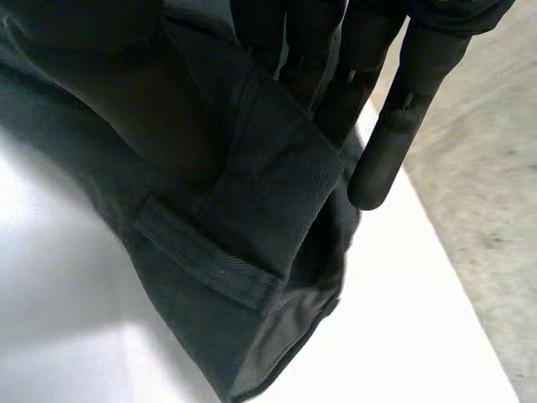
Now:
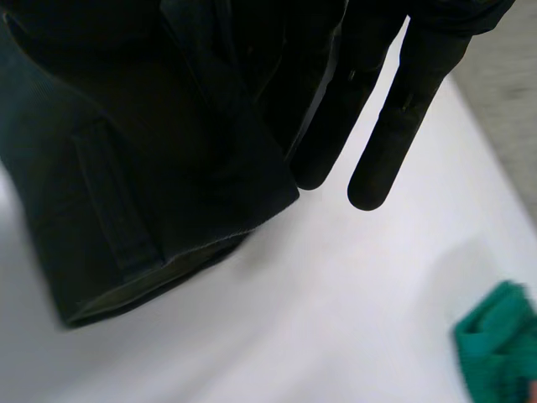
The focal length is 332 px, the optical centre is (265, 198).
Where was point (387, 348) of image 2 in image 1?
out of view
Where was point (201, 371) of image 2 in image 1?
out of view
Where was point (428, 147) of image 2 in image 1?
[405, 299]
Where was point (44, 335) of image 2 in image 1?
out of view
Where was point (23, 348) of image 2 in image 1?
out of view
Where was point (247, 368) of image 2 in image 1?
out of view
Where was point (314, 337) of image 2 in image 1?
out of view
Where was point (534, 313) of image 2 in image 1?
out of view
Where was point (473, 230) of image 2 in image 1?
out of view
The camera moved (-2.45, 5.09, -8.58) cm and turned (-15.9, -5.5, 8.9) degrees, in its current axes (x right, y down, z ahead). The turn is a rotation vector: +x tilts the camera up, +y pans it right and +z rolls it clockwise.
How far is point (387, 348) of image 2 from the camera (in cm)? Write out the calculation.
In image 1: out of view, so can't triangulate
Depth ≈ 25.1 cm
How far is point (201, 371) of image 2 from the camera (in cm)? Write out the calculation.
In image 1: out of view, so can't triangulate
Depth ≈ 16.9 cm
